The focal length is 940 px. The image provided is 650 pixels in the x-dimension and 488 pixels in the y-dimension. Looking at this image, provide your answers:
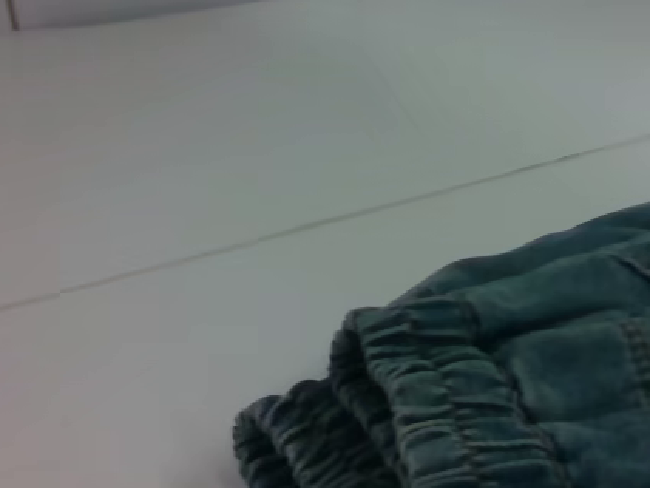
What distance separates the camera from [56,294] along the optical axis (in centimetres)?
42.6

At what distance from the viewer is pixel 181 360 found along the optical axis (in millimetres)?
368

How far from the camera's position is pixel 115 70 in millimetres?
788

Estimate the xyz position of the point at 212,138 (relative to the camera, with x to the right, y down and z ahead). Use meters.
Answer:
(-0.073, -0.069, 0.613)

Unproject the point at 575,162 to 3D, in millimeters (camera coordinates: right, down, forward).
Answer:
(142, -46, 531)

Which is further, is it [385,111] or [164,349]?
[385,111]

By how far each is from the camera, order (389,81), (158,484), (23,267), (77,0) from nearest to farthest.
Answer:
1. (158,484)
2. (23,267)
3. (389,81)
4. (77,0)

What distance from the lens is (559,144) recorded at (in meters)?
0.559

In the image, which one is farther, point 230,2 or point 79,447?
point 230,2

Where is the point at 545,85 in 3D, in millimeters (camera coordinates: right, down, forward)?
(158, -114, 671)

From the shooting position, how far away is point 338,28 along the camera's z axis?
0.878 m

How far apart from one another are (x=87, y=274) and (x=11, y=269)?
0.039 metres

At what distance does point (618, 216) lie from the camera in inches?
16.33

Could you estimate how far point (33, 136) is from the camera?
0.636 m

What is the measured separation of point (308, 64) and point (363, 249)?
355 millimetres

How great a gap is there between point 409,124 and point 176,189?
0.550 feet

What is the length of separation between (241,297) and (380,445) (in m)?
0.160

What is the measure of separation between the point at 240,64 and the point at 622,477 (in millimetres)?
607

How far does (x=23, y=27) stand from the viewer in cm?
91.1

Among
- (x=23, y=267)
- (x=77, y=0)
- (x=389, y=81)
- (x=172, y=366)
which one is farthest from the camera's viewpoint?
(x=77, y=0)

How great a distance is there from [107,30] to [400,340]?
29.03 inches

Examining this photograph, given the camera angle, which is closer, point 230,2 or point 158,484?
point 158,484

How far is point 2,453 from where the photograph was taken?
0.324m
